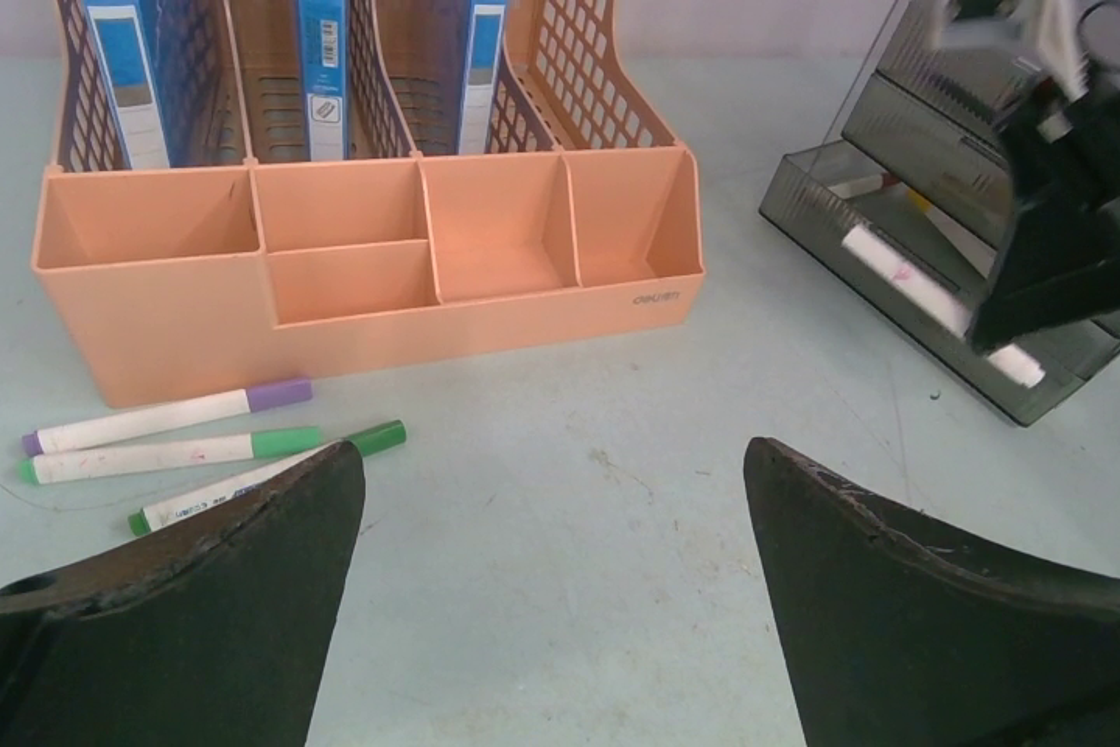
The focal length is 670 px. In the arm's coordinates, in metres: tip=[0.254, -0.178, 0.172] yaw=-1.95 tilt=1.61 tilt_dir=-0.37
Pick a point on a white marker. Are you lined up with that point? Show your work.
White marker: pixel (120, 459)
Spot straight below the gripper: (478, 687)
Offset right in the picture ≈ -0.167 m
Offset up in the picture ≈ 0.083 m
Picture right, in the arm's axes = (cos(yaw), sin(yaw)) = (cos(-1.95), sin(-1.95)) = (-0.370, -0.929)
Picture up, in the arm's axes = (-sin(yaw), cos(yaw)) = (0.929, -0.370)
Move = offset right × picture right + offset up × picture up = -0.167 × (-0.370, -0.929) + 0.083 × (0.929, -0.370) = (0.139, 0.124) m
New position = tip + move = (0.254, -0.178) + (0.139, 0.124) = (0.393, -0.054) m
Length of the move = √(0.139² + 0.124²) = 0.186 m
Lined up (within 0.02 m)? 0.186 ≥ 0.02, so no
